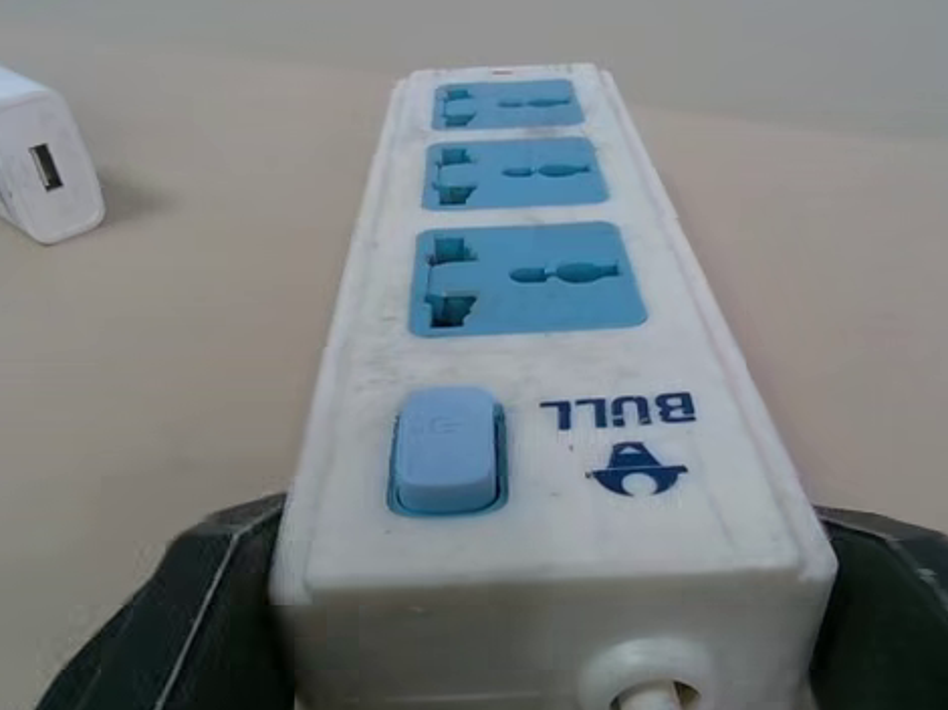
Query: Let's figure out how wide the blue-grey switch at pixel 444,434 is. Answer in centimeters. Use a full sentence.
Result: A grasp on the blue-grey switch at pixel 444,434 requires a jaw opening of about 1.1 centimeters.
